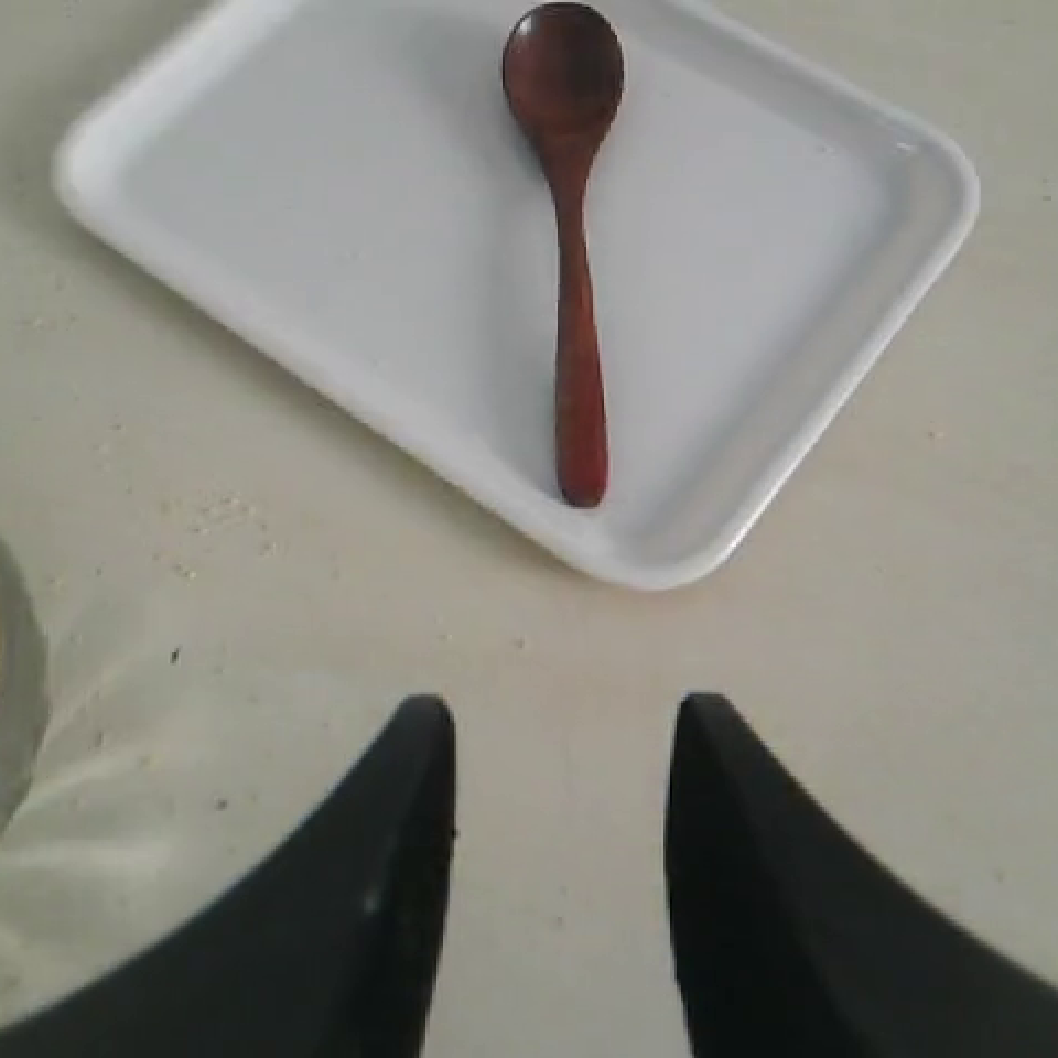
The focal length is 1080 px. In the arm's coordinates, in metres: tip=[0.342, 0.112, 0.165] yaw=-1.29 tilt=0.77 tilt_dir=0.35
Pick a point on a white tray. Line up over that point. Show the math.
White tray: at (318, 166)
Spot straight below the gripper: (591, 882)
Error right in the picture ≈ -0.095 m
Error up in the picture ≈ 0.229 m
Picture right, in the arm's axes = (cos(yaw), sin(yaw)) = (cos(-1.29), sin(-1.29)) = (0.277, -0.961)
Picture up, in the arm's axes = (-sin(yaw), cos(yaw)) = (0.961, 0.277)
Move = error right × picture right + error up × picture up = -0.095 × (0.277, -0.961) + 0.229 × (0.961, 0.277) = (0.194, 0.155) m
Target = tip + move = (0.342, 0.112) + (0.194, 0.155) = (0.536, 0.267) m
Length of the move = √(0.194² + 0.155²) = 0.248 m
Lined up to begin with (within 0.02 m)? 0.248 ≥ 0.02, so no
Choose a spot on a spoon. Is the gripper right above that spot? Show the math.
Spoon: at (563, 60)
Spot straight below the gripper: (591, 882)
Error right in the picture ≈ -0.011 m
Error up in the picture ≈ 0.261 m
Picture right, in the arm's axes = (cos(yaw), sin(yaw)) = (cos(-1.29), sin(-1.29)) = (0.277, -0.961)
Picture up, in the arm's axes = (-sin(yaw), cos(yaw)) = (0.961, 0.277)
Move = error right × picture right + error up × picture up = -0.011 × (0.277, -0.961) + 0.261 × (0.961, 0.277) = (0.248, 0.083) m
Target = tip + move = (0.342, 0.112) + (0.248, 0.083) = (0.590, 0.195) m
Length of the move = √(0.248² + 0.083²) = 0.262 m
Lined up (within 0.02 m)? 0.262 ≥ 0.02, so no
